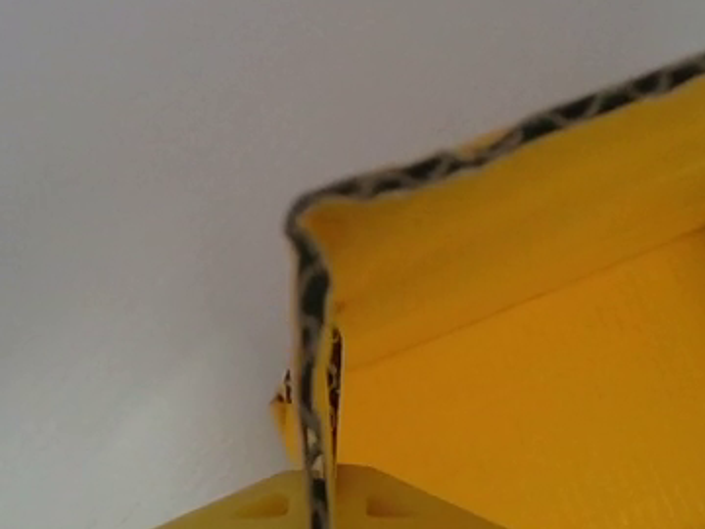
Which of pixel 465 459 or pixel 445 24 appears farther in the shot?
pixel 445 24

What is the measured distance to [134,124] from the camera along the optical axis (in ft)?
0.71

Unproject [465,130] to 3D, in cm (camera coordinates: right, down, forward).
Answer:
(3.4, -4.1, 23.6)

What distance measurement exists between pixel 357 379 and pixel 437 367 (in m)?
0.02

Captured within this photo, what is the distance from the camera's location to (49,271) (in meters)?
0.21

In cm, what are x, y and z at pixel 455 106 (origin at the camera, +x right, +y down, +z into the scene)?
(3.1, -4.8, 23.6)

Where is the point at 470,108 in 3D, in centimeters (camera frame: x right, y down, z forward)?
(3.6, -4.8, 23.7)

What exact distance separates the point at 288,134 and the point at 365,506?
0.522ft

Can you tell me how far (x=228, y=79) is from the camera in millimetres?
224

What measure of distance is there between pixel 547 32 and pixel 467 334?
0.10 m

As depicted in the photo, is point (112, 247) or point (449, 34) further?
point (449, 34)

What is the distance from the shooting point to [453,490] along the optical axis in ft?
0.69

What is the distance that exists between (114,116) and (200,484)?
106mm

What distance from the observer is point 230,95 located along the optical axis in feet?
0.73

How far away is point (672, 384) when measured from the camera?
22.3 cm

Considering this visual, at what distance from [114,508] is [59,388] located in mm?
35

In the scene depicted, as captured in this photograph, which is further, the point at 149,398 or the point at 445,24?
the point at 445,24

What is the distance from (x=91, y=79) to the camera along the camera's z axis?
0.710 ft

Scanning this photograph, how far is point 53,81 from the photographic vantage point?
0.21 metres

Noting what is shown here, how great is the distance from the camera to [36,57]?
0.703ft
